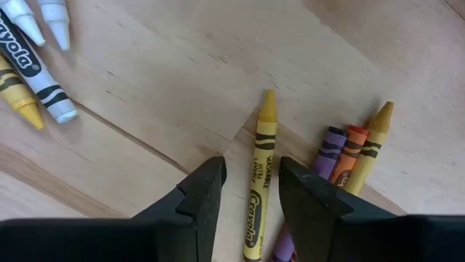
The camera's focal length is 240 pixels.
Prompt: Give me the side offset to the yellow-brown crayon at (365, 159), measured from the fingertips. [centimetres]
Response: From here, 4.9 cm to the right.

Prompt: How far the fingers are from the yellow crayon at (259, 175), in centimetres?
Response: roughly 0.6 cm

